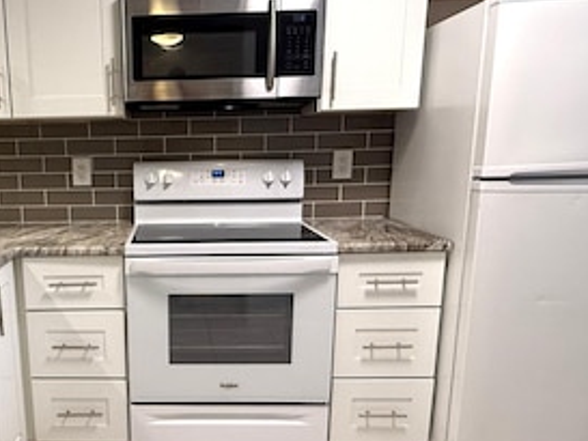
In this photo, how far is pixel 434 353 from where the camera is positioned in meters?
2.13

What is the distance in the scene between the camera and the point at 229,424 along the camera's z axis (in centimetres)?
194

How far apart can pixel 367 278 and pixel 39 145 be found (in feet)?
4.79

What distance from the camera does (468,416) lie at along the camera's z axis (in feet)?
6.59

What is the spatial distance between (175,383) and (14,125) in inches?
51.8

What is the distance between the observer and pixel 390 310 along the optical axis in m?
2.07

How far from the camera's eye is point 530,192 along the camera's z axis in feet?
6.24

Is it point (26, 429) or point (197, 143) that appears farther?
point (197, 143)

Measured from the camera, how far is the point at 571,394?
2.04 metres

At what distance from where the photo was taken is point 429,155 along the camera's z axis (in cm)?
220

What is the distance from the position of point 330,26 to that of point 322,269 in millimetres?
880

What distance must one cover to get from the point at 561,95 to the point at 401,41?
562 mm

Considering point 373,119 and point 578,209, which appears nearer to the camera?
point 578,209

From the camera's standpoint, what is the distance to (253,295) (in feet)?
6.28

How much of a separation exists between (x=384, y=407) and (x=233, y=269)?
0.80m

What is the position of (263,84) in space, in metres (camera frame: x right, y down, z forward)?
(-0.13, -0.47, 1.99)

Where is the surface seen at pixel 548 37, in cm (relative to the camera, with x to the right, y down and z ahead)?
(67, -51, 185)

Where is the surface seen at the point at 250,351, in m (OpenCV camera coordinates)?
(-0.17, 0.48, 1.94)

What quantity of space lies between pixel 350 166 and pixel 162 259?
40.6 inches

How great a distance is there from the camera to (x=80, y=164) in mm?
2230
